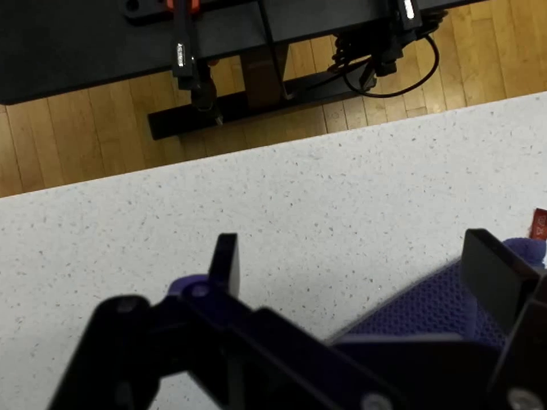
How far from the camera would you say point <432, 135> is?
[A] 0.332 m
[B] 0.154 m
A
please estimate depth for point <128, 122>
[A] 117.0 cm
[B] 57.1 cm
A
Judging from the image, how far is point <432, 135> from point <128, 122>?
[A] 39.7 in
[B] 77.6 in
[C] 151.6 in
A
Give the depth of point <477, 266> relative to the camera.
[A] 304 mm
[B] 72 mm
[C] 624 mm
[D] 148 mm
D
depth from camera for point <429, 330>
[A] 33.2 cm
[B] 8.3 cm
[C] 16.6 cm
A
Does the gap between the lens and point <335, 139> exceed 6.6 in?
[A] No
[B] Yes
B
